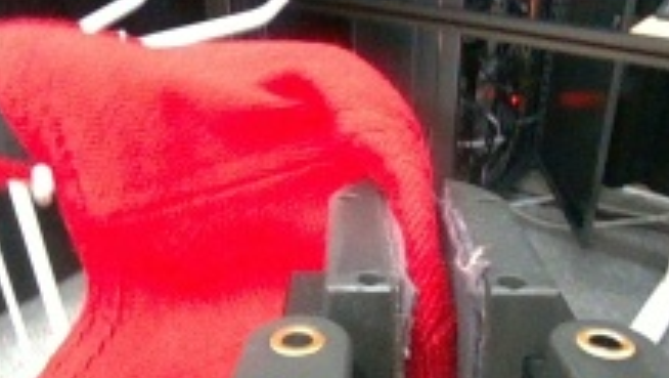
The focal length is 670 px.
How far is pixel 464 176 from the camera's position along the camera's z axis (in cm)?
192.1

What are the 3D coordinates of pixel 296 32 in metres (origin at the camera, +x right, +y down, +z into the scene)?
(-0.089, -0.365, 1.576)

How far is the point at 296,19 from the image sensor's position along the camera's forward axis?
1559 mm

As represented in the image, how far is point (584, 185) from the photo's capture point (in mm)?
1706

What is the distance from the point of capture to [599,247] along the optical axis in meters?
1.94

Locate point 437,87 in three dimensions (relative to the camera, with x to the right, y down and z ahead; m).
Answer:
(0.252, -0.246, 1.634)

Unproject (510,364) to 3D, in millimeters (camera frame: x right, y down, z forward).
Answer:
(21, 21, 80)

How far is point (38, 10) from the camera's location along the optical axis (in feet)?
4.13

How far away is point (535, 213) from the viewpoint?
6.934ft

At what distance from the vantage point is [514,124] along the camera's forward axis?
6.613 feet

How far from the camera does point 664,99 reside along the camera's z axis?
2023mm

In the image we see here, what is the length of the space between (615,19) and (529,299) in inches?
63.02

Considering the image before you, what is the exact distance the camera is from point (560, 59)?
1957 mm

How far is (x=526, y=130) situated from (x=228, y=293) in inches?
79.75
